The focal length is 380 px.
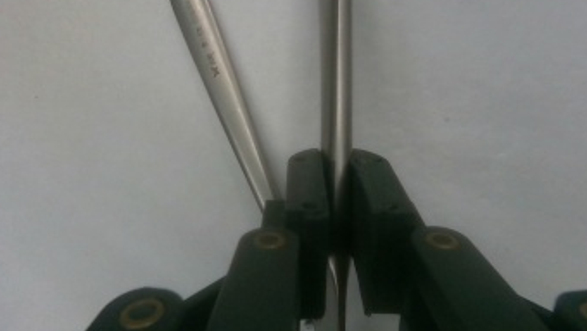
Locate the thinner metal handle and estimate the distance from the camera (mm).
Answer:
(334, 59), 91 mm

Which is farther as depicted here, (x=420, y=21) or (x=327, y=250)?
(x=420, y=21)

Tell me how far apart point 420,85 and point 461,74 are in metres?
0.013

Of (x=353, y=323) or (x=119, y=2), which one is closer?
(x=353, y=323)

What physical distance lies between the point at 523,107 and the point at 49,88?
0.168 m

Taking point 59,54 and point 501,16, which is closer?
point 501,16

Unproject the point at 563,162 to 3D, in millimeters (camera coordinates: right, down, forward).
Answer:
(84, -1, 113)

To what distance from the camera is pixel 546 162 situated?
0.375ft

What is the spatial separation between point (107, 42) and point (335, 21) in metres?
0.094

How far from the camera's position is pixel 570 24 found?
112mm

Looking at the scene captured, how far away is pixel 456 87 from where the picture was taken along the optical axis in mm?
118

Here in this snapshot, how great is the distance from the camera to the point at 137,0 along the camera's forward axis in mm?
136

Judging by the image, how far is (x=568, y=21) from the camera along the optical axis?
0.366ft

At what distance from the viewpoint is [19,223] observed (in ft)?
0.485

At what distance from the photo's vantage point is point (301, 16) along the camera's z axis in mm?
126

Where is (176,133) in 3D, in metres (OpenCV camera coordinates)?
(-0.042, -0.012, 0.135)

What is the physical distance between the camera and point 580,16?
0.111 m

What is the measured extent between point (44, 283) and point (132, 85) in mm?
84
